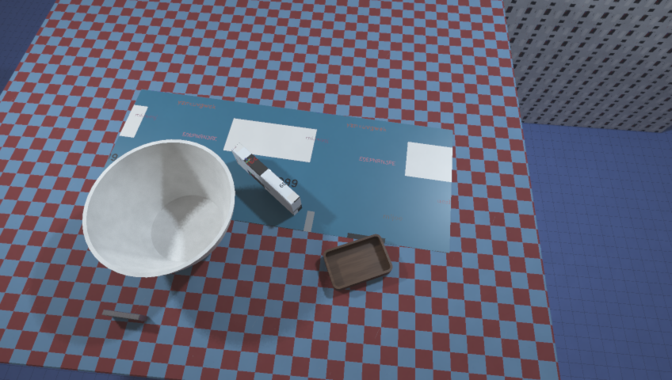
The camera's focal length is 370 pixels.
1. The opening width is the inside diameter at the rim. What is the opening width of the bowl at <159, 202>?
188 millimetres
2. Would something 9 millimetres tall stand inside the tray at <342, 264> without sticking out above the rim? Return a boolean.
true
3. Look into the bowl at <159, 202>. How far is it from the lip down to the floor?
98 millimetres
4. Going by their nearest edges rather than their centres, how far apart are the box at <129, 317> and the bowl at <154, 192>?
64 millimetres
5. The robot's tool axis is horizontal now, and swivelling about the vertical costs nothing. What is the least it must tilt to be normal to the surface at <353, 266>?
90°
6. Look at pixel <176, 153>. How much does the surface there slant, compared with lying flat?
71°
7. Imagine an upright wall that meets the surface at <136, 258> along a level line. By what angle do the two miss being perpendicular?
67°
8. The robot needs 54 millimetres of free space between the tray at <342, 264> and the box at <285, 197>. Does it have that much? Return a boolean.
true
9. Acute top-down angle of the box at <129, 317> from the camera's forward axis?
83°
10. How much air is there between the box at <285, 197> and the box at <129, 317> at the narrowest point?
252 millimetres
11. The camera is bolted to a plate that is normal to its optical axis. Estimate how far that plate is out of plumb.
65°
